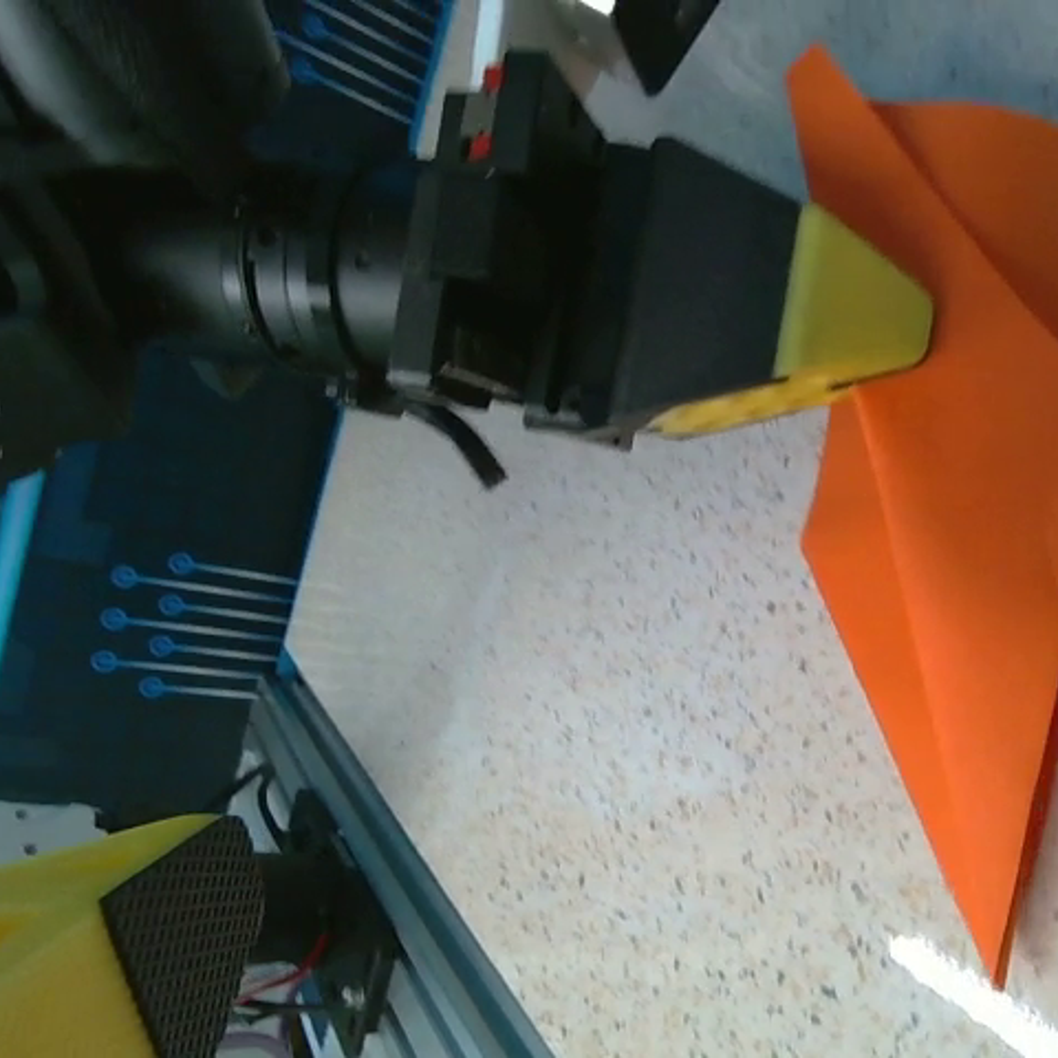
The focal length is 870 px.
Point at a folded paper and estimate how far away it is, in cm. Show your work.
Pixel: (986, 530)
Edge pixels: (960, 104), (989, 970)
Apparent span = sqrt((989 - 960)**2 + (970 - 104)**2) = 866 px
True span ~ 19.9 cm
Depth = focal length * true span / apparent span = 870 * 19.9 / 866 = 20.0 cm
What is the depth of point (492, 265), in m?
0.162
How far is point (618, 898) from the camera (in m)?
0.311
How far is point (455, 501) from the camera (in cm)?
50.4
